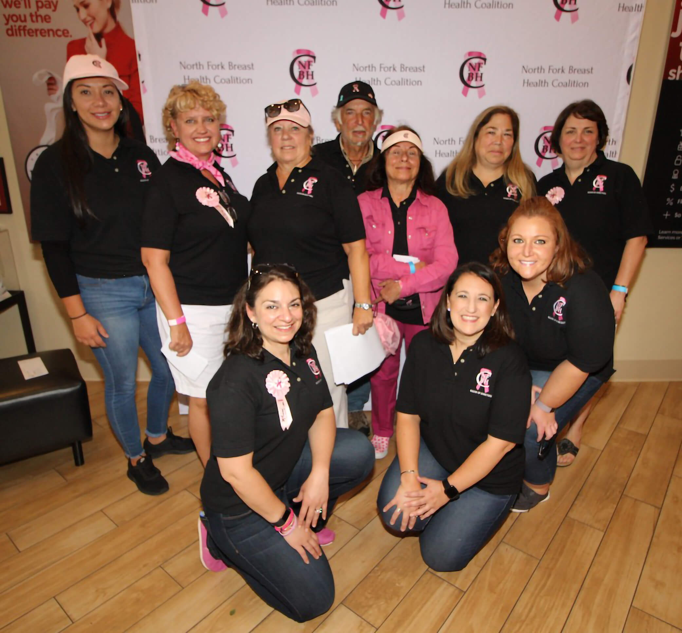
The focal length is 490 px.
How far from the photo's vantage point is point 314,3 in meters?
2.75

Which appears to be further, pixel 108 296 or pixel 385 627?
pixel 108 296

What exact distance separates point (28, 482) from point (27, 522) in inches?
12.9

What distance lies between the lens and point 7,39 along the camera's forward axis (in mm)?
2852

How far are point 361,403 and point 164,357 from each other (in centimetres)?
124

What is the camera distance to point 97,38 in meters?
2.84

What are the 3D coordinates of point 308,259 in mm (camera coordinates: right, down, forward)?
(-144, -249, 2156)

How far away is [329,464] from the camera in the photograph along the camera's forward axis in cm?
191

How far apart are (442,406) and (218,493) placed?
0.87 meters

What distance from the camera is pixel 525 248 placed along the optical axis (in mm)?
1902

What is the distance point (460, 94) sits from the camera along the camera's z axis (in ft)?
9.46

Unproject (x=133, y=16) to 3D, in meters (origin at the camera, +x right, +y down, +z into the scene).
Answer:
(-1.17, -1.70, 2.78)

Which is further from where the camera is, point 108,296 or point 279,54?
point 279,54

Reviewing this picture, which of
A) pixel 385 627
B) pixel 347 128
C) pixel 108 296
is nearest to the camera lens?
pixel 385 627

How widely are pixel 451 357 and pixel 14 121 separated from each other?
2.97 meters

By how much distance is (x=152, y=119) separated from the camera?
9.68ft

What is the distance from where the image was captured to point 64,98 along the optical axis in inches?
77.4

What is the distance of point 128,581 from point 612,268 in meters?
2.68

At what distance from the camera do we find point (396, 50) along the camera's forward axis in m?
2.82

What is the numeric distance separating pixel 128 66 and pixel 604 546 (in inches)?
137

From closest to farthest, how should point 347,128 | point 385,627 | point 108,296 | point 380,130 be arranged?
1. point 385,627
2. point 108,296
3. point 347,128
4. point 380,130

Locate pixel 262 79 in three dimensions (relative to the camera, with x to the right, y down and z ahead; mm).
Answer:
(-463, -1388, 2881)

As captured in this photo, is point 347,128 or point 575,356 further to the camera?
point 347,128
